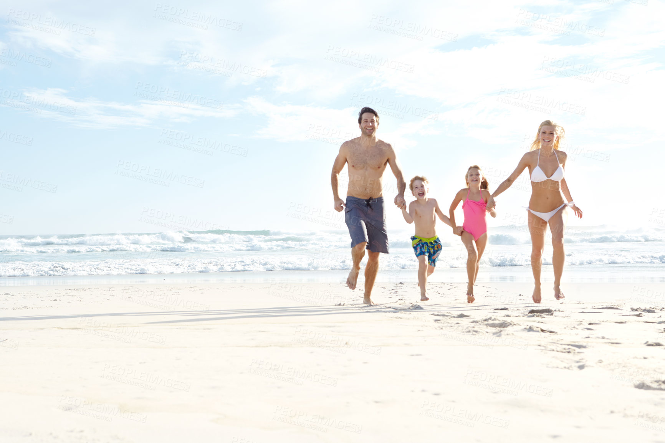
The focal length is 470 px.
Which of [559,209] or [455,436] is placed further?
[559,209]

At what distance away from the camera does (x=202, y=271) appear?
1275cm

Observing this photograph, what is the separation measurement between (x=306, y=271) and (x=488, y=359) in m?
9.96

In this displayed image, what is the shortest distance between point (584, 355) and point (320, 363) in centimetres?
154

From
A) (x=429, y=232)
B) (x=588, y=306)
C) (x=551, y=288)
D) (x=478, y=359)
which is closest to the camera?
(x=478, y=359)

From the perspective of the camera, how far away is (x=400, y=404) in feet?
6.55

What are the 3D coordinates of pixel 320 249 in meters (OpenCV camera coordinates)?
(-0.58, 1.30, 21.61)

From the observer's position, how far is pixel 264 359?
274cm

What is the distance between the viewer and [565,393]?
2.09m

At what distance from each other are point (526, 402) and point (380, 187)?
383 centimetres

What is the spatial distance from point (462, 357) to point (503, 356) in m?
0.24

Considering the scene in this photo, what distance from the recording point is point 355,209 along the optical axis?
5551 millimetres

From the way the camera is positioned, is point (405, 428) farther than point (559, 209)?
No

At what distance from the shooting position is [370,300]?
564cm

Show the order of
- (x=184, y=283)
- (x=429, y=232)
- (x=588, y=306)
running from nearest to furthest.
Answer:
(x=588, y=306) < (x=429, y=232) < (x=184, y=283)

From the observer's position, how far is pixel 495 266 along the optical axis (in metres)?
13.0

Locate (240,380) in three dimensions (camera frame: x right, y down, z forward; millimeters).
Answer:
(-462, 797, 2348)

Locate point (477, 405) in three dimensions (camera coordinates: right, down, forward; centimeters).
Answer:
(61, 78, 197)

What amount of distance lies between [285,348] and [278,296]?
12.5ft

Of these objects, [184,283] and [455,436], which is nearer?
[455,436]

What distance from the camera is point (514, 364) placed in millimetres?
2555

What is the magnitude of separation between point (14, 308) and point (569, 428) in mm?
6214

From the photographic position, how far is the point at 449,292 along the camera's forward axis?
704 cm
